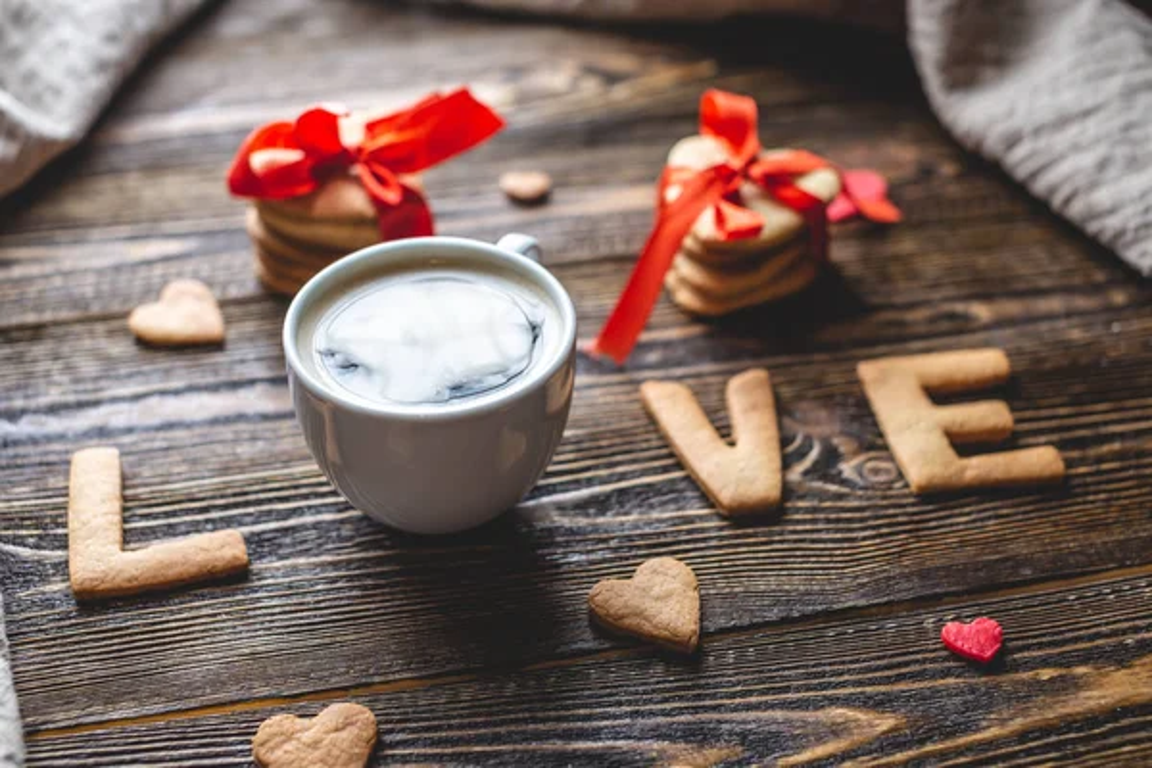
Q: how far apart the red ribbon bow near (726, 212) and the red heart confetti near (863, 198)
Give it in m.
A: 0.092 m
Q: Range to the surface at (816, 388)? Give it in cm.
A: 59.6 cm
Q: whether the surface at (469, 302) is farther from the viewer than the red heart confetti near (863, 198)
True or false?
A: false
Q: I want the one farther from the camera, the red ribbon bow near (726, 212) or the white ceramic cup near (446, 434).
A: the red ribbon bow
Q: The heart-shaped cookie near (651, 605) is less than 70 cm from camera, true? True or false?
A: true
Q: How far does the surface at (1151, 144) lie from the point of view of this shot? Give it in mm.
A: 655 mm
